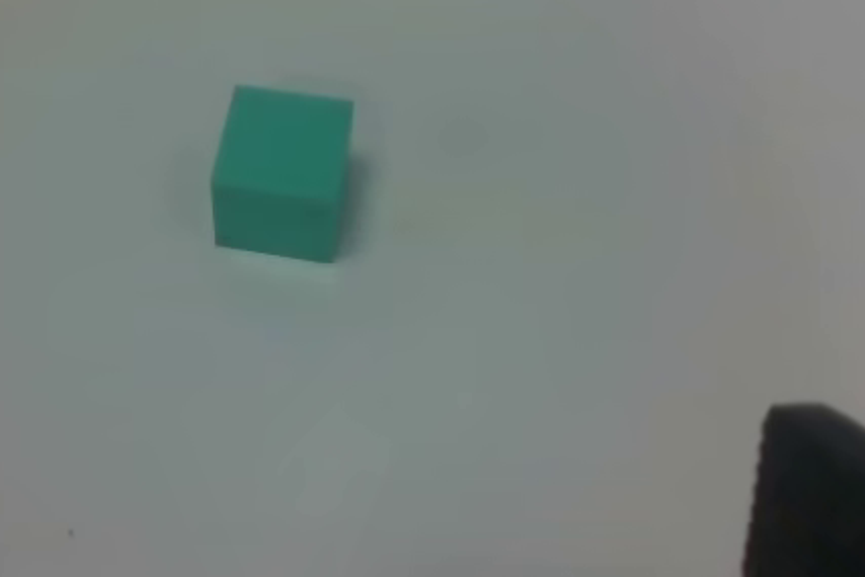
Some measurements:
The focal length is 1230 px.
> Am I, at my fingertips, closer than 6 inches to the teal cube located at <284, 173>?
No
